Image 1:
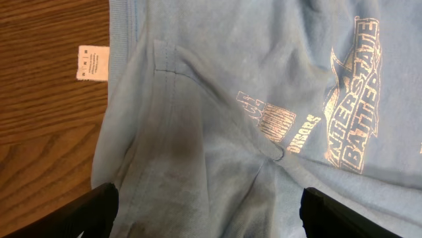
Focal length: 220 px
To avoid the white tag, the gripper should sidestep right.
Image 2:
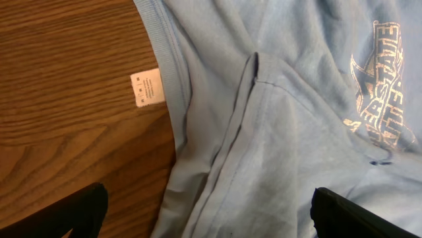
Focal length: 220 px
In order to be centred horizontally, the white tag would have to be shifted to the right.
